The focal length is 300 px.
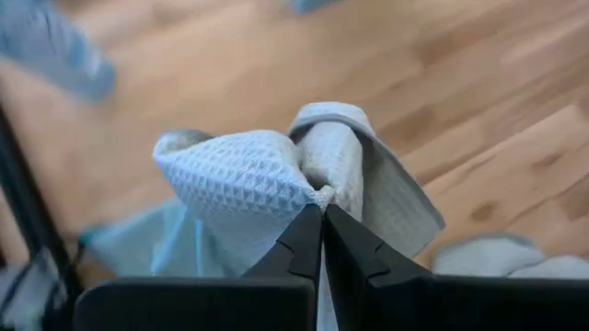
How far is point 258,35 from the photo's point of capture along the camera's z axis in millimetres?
368

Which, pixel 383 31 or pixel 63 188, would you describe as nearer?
pixel 63 188

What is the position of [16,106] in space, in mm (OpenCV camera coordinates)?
(-313, -69, 329)

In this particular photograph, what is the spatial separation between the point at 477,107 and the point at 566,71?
0.492 ft

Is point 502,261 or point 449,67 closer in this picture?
point 502,261

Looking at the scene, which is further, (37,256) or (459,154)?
(459,154)

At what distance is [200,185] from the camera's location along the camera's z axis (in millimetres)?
132

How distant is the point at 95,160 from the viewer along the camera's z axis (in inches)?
13.01

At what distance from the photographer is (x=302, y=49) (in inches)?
14.65

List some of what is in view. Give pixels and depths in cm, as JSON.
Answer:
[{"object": "waffle-weave cloth", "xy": [248, 179], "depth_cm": 11.8}]

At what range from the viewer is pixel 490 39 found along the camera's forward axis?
404 mm

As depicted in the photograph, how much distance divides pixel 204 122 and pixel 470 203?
34.1cm

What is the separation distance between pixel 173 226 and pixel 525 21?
0.534m

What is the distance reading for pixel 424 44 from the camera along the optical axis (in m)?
0.392

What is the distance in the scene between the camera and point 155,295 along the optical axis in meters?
0.034

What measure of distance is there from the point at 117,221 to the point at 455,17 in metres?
0.497

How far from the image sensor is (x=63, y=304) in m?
0.287

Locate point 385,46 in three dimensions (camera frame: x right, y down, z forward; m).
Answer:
(0.115, -0.158, 0.385)
